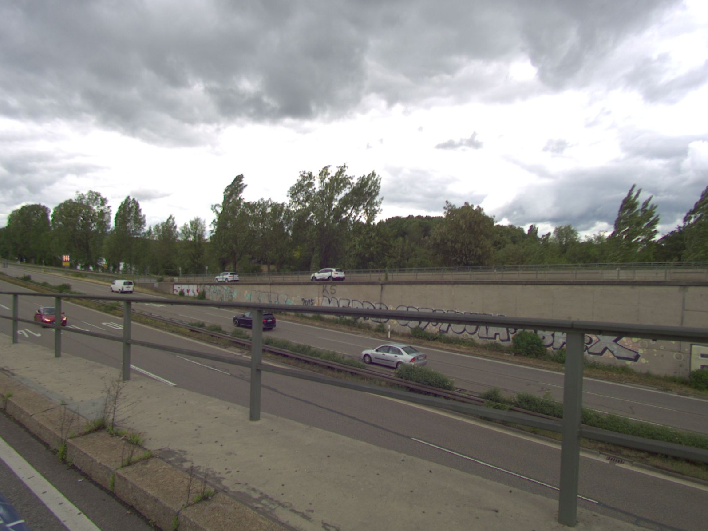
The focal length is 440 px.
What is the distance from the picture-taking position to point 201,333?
34.0 m

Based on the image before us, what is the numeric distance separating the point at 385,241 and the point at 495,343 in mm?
23545

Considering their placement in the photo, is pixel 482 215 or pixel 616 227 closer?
pixel 616 227

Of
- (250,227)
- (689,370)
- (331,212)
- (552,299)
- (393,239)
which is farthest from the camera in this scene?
(250,227)

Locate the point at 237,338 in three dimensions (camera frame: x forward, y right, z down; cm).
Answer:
(3102, -827, 502)

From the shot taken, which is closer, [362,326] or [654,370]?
[654,370]

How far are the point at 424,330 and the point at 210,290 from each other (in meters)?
33.8

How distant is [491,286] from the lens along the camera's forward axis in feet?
114

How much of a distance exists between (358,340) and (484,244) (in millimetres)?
16564

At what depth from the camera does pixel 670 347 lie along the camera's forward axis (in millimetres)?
27846

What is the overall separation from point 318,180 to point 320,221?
9.46 metres

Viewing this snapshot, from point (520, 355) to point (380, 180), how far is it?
38.5 m

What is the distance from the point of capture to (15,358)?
22.7 feet

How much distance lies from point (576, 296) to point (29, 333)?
4080 centimetres

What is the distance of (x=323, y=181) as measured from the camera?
69.3 m

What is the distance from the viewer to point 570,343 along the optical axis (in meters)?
31.3

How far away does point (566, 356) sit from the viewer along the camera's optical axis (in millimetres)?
30908

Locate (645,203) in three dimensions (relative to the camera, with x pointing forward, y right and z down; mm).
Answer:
(44021, 27876, -5821)

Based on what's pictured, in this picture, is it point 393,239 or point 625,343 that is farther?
point 393,239

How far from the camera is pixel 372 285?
4167cm

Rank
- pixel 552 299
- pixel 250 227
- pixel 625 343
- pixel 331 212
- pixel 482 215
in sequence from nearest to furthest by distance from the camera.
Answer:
1. pixel 625 343
2. pixel 552 299
3. pixel 482 215
4. pixel 331 212
5. pixel 250 227

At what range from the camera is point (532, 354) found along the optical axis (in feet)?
106

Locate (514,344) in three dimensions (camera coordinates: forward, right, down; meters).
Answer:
(33.49, 11.79, 5.71)
